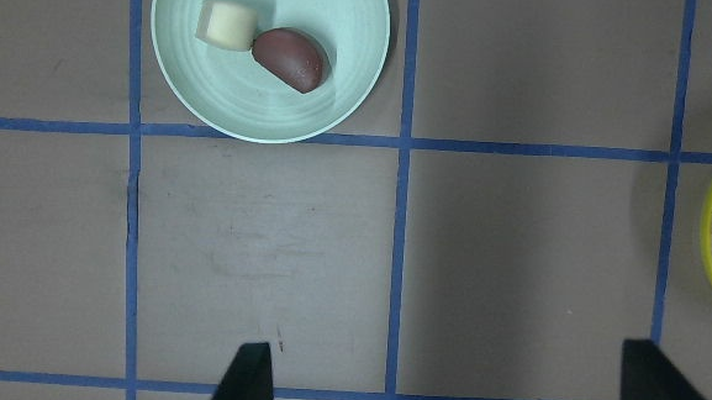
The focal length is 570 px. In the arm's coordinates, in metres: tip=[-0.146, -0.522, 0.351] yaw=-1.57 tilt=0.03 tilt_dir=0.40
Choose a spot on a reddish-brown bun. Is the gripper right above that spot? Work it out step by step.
Reddish-brown bun: at (290, 57)
Going straight down, the gripper lands at: (416, 180)
Offset right in the picture ≈ -0.103 m
Offset up in the picture ≈ 0.107 m
Picture right, in the arm's axes = (cos(yaw), sin(yaw)) = (cos(-1.57), sin(-1.57)) = (0.001, -1.000)
Picture up, in the arm's axes = (-sin(yaw), cos(yaw)) = (1.000, 0.001)
Move = offset right · picture right + offset up · picture up = -0.103 · (0.001, -1.000) + 0.107 · (1.000, 0.001) = (0.107, 0.103) m
New position = tip + move = (-0.146, -0.522) + (0.107, 0.103) = (-0.039, -0.419) m
Length of the move = √(0.107² + 0.103²) = 0.149 m
Lined up (within 0.02 m)? 0.149 ≥ 0.02, so no
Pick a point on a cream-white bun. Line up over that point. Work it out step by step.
Cream-white bun: at (227, 22)
Going straight down, the gripper lands at: (416, 180)
Offset right in the picture ≈ -0.149 m
Offset up in the picture ≈ 0.132 m
Picture right, in the arm's axes = (cos(yaw), sin(yaw)) = (cos(-1.57), sin(-1.57)) = (0.001, -1.000)
Picture up, in the arm's axes = (-sin(yaw), cos(yaw)) = (1.000, 0.001)
Move = offset right · picture right + offset up · picture up = -0.149 · (0.001, -1.000) + 0.132 · (1.000, 0.001) = (0.132, 0.149) m
New position = tip + move = (-0.146, -0.522) + (0.132, 0.149) = (-0.014, -0.373) m
Length of the move = √(0.132² + 0.149²) = 0.199 m
Already lined up (within 0.02 m)? 0.199 ≥ 0.02, so no
